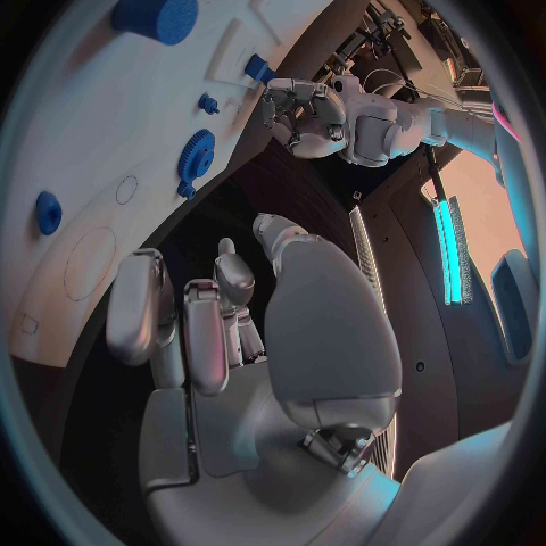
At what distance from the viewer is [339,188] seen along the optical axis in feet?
7.531

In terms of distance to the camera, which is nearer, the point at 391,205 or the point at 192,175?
the point at 192,175

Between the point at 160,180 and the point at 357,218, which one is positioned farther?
the point at 357,218

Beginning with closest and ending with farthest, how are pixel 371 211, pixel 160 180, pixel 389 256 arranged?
pixel 160 180 → pixel 389 256 → pixel 371 211

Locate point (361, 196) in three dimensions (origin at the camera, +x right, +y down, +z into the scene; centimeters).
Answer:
(161.6, -107.9, 228.8)

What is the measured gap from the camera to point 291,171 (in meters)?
1.561

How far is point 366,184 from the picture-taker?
2.183 metres

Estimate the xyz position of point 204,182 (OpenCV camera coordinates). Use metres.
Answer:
(-0.127, -0.141, 0.265)

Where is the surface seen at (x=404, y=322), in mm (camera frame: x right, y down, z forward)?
(1289, 380, 1097)

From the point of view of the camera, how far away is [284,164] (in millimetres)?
1513

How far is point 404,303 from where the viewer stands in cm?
116.9

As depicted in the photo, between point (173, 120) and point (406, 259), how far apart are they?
79.26 inches

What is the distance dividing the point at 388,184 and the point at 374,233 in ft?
2.761

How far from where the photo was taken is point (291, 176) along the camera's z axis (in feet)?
4.965

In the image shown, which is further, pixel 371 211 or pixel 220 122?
pixel 371 211

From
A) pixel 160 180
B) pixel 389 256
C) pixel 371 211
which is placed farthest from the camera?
pixel 371 211

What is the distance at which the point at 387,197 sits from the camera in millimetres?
1853

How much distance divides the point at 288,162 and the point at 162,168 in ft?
5.828

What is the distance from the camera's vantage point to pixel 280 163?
57.23 inches

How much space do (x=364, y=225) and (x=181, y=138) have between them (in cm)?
260.2

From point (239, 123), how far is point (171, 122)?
0.172 metres

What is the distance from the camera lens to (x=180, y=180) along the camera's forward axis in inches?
6.89

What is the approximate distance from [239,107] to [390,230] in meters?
2.231
